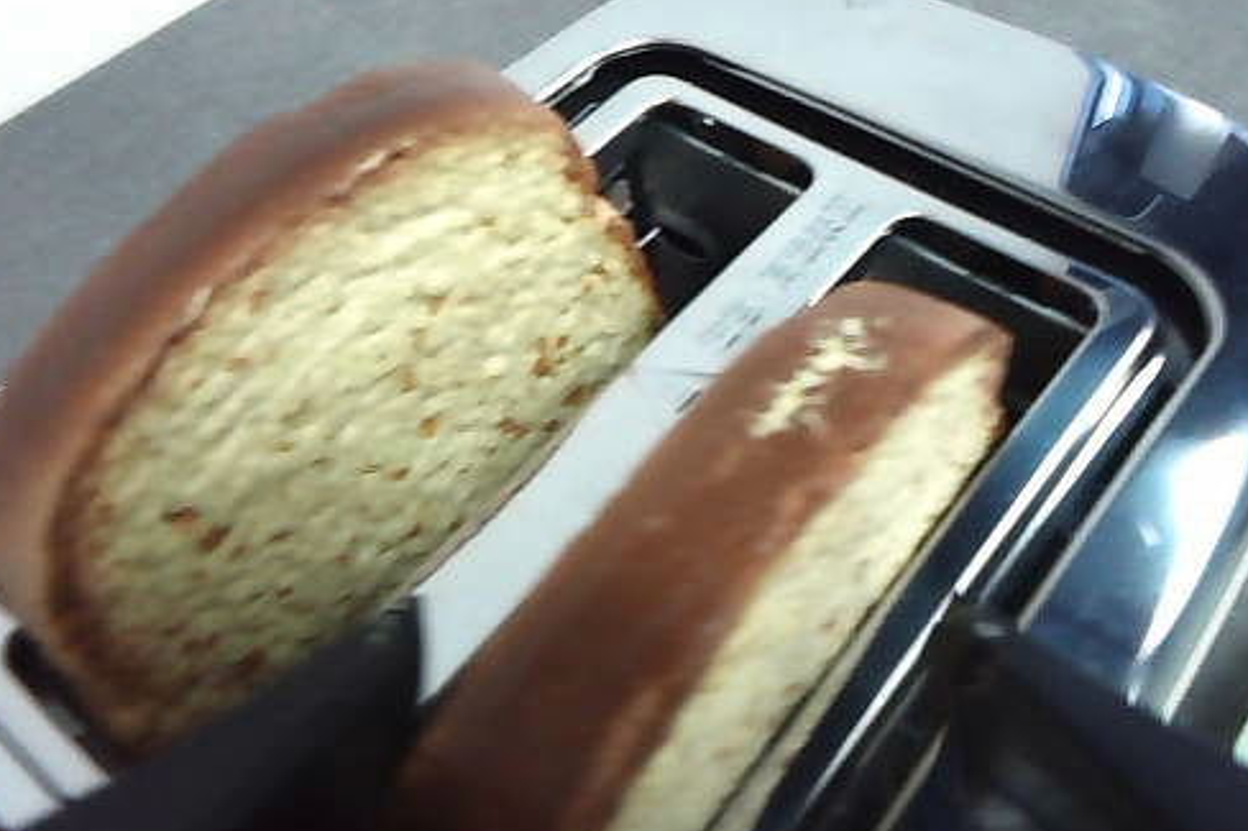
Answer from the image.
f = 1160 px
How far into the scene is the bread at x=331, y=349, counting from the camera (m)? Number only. 0.161
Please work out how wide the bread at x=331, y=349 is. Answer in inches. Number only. 2.4
